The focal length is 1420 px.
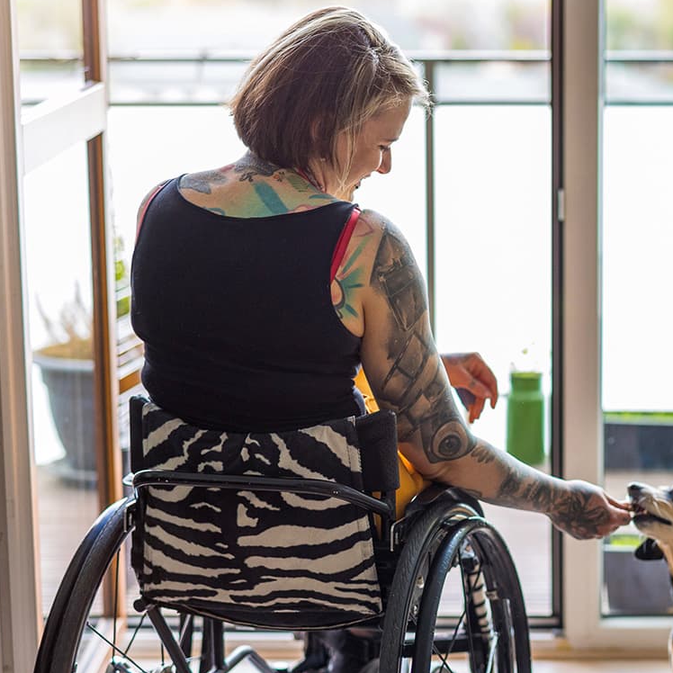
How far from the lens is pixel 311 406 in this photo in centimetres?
175

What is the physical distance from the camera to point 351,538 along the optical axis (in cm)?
174

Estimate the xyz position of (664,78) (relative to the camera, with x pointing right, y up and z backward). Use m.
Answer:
(0.66, 0.52, -2.82)

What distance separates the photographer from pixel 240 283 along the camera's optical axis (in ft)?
5.62

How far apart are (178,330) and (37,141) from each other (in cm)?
64

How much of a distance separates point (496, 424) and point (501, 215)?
1.46 feet

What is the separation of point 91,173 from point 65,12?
31 cm

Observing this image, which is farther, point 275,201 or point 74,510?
point 74,510

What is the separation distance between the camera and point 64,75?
8.27 feet

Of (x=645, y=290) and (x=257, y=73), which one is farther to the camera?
(x=645, y=290)

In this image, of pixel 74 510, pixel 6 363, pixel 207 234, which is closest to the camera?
pixel 207 234

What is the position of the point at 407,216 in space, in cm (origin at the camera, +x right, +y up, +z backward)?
(15, 25, -298)

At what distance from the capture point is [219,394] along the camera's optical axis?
1.76 metres

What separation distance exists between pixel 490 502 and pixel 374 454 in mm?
305

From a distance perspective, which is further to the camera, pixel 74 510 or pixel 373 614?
pixel 74 510

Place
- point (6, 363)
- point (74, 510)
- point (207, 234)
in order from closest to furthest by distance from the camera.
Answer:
1. point (207, 234)
2. point (6, 363)
3. point (74, 510)

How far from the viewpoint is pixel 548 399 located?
2.91 m

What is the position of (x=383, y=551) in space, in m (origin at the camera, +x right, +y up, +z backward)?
(0.06, -0.28, -1.81)

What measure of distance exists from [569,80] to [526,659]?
3.69 feet

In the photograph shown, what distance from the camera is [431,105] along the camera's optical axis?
200cm

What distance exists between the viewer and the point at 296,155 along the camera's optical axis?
1839mm

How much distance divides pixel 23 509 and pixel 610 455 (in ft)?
4.17

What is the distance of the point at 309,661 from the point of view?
2249 millimetres
